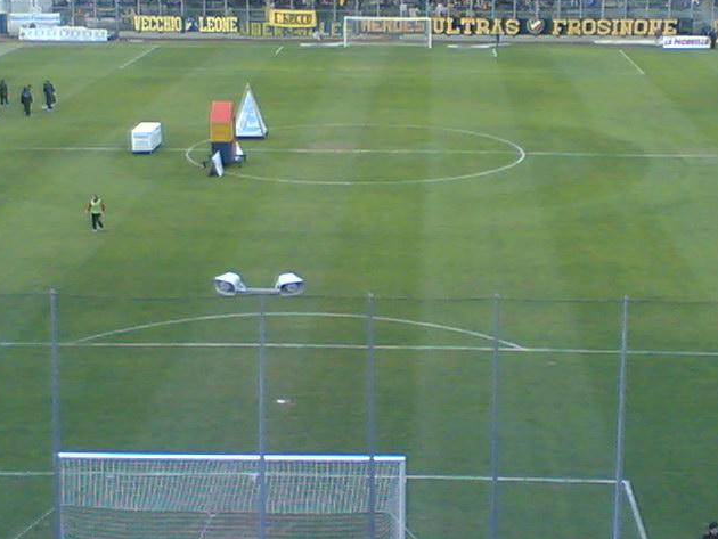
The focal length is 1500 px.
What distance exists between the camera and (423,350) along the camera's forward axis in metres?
26.0

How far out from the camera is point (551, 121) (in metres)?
49.6

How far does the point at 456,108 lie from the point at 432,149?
7.84 meters

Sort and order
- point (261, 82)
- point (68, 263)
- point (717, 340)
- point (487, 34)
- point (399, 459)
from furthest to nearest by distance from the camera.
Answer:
point (487, 34), point (261, 82), point (68, 263), point (717, 340), point (399, 459)

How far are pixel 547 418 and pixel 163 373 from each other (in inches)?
252

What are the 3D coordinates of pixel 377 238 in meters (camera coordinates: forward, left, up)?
(33.96, -0.43, 0.70)

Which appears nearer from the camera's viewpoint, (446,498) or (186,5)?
(446,498)

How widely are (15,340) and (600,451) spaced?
10743 mm

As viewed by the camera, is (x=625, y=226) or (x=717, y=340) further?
(x=625, y=226)

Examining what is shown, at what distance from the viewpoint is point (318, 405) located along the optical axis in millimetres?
23897

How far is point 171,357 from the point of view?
2561cm

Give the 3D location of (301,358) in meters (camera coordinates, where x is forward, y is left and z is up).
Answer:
(26.21, 1.00, -1.55)

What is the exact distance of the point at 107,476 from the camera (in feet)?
61.8

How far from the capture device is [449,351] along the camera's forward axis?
25956mm

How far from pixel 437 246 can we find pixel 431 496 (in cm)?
1300

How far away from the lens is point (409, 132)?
4736 cm

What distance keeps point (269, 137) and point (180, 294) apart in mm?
17618

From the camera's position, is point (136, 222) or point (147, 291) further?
point (136, 222)

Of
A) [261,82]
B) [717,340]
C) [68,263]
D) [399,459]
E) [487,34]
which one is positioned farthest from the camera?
[487,34]

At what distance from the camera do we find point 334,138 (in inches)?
1821

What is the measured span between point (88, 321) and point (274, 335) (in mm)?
3527

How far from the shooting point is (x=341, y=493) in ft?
61.2

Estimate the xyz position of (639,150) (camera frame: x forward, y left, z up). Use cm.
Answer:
(4453, -841, 355)
